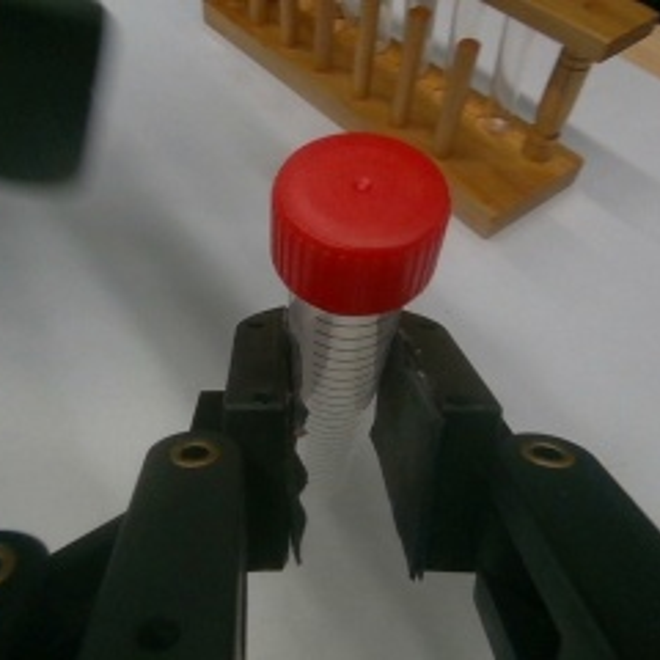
### Let's figure out how wide the cap near (x=361, y=185) is. Use inches. Just the number.
0.7

### The cap near (x=361, y=185) and the wooden rack near (x=446, y=108): which is further from the camera?
wooden rack

